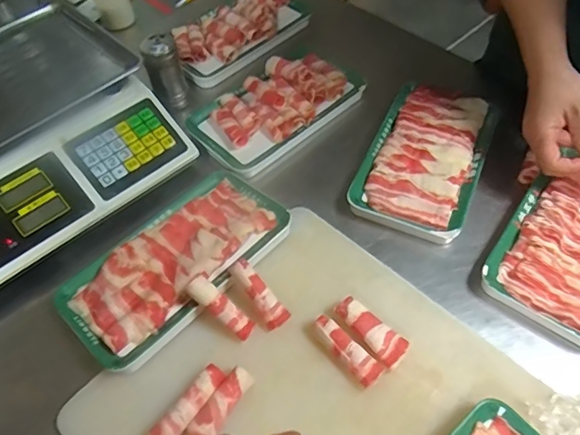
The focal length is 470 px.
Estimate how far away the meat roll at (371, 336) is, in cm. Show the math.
Opposite edges: (338, 302), (402, 359)
Actual size ≈ 8.1 cm
Size in the image = √((402 − 338)² + (359 − 302)²) = 86 px
Distance from the camera = focal length × actual size ÷ size in the image = 470 × 8.1 ÷ 86 = 44.3 cm
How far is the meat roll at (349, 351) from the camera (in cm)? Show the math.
Opposite edges: (314, 322), (377, 379)
Actual size ≈ 7.9 cm
Size in the image = √((377 − 314)² + (379 − 322)²) = 85 px
Distance from the camera = focal length × actual size ÷ size in the image = 470 × 7.9 ÷ 85 = 43.7 cm
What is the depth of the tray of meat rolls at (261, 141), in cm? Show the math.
Opposite edges: (213, 157), (346, 68)
Actual size ≈ 22.0 cm
Size in the image = √((346 − 213)² + (157 − 68)²) = 160 px
Distance from the camera = focal length × actual size ÷ size in the image = 470 × 22.0 ÷ 160 = 64.6 cm
